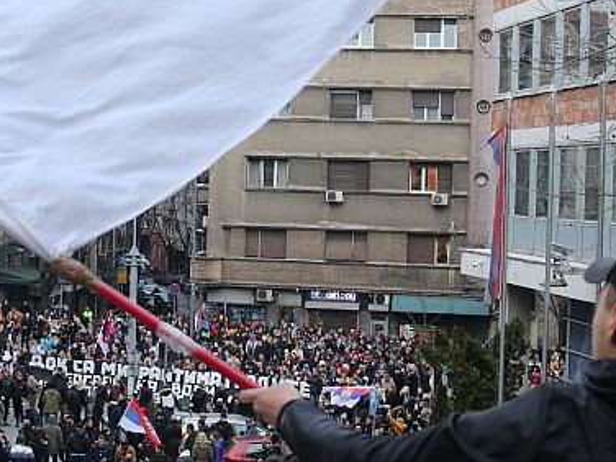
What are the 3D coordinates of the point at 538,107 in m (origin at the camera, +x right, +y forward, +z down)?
(4.94, 27.86, -2.66)

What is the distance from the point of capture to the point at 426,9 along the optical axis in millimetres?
49973

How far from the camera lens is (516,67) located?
2610cm

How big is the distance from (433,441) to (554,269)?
73.8ft

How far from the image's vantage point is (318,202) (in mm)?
50806

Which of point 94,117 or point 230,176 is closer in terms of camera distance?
point 94,117

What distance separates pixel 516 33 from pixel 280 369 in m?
13.4

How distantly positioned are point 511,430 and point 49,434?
2352 centimetres

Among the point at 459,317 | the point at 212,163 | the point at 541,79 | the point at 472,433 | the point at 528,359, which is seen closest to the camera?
the point at 472,433

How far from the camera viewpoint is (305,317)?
50.9 metres

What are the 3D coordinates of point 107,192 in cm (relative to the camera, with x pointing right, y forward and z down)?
(-45, 286, -9)

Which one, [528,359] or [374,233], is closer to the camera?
[528,359]

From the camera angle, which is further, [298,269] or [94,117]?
[298,269]

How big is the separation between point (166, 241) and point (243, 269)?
661 inches

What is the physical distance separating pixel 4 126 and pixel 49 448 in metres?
22.8

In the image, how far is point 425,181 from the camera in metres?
50.8

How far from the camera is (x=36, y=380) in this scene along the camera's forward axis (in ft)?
114

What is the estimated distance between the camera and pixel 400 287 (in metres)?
50.6

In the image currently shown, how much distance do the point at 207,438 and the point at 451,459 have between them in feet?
74.0

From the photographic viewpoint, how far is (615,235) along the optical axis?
24871mm

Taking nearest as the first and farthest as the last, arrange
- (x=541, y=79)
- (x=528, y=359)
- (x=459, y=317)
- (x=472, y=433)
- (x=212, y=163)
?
(x=472, y=433), (x=212, y=163), (x=528, y=359), (x=541, y=79), (x=459, y=317)

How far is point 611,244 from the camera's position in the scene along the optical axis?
24.7 metres

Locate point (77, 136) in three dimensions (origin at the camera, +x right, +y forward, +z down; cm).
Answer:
(-53, 291, -22)
